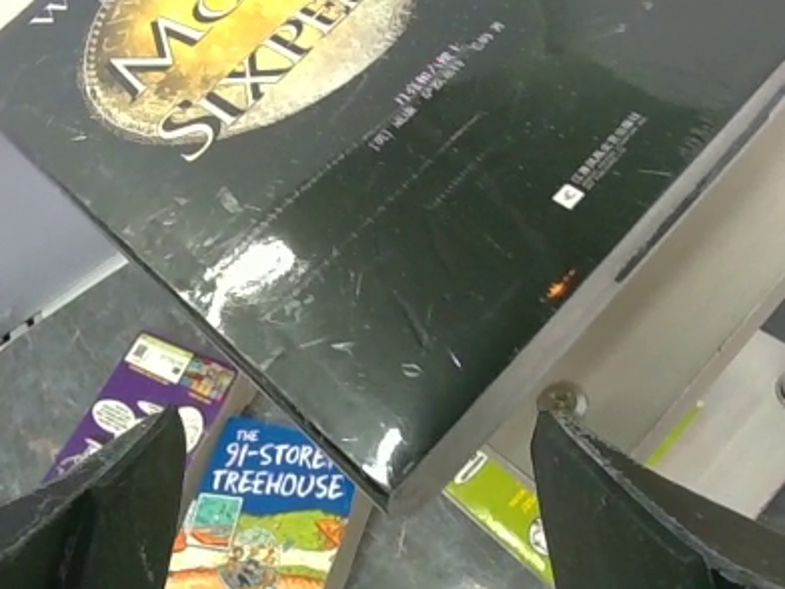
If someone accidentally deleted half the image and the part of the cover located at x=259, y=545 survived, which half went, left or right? right
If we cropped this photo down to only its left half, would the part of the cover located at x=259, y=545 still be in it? yes
